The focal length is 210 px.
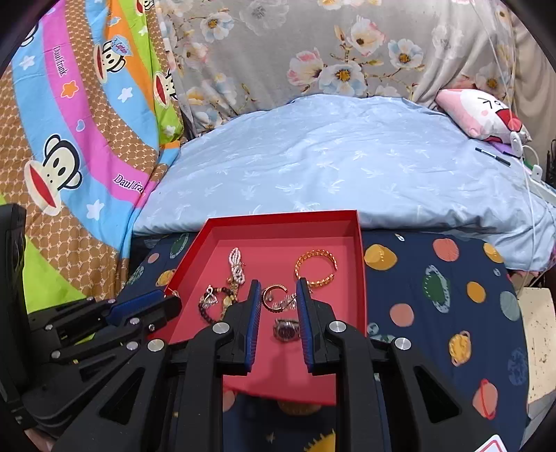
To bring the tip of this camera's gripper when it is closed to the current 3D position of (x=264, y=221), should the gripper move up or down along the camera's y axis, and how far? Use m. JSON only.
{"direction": "up", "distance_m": 0.056}

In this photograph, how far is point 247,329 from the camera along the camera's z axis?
0.081 metres

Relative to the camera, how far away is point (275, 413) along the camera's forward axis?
15.7 centimetres

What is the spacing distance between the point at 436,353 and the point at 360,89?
3.407ft

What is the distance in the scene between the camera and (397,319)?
0.203 meters

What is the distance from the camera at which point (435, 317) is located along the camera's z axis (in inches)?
7.42

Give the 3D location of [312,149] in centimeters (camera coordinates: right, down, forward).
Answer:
(8.4, -21.7, 51.7)

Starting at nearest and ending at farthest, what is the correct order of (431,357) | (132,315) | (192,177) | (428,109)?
1. (132,315)
2. (431,357)
3. (192,177)
4. (428,109)

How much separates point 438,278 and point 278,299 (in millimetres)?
217

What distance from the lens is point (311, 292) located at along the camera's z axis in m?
0.260

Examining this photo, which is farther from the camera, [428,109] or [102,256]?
[428,109]

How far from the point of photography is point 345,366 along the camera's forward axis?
2.25 inches

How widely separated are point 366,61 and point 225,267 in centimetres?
99.1

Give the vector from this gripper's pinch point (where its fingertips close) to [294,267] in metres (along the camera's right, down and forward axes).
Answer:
(0.020, 0.010, 0.169)

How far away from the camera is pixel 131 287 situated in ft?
1.111

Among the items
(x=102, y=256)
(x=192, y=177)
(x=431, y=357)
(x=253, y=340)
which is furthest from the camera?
(x=192, y=177)

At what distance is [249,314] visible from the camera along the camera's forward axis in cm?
9.1

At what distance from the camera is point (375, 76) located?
0.705 meters

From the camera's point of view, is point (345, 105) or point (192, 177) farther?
point (345, 105)

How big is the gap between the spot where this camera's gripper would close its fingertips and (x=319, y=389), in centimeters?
12.9

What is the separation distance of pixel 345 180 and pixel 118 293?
52.6cm

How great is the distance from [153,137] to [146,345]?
0.793m

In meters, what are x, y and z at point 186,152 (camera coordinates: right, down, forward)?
(-0.371, -0.329, 0.764)

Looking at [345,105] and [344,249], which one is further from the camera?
[345,105]

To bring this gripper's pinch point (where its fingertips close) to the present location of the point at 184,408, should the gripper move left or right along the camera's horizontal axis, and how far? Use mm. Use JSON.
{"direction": "left", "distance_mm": 27}

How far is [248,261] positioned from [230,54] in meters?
0.989

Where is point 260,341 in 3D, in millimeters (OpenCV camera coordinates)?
(-22, 123, 225)
